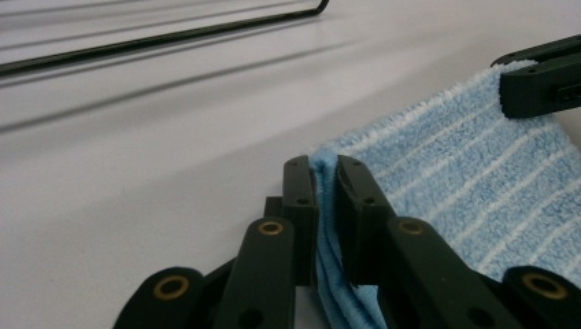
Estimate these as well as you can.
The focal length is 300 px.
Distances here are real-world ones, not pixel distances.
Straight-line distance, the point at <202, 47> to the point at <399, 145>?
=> 10.6 centimetres.
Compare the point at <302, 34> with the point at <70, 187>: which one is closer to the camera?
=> The point at <70, 187>.
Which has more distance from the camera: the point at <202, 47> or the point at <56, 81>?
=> The point at <202, 47>.
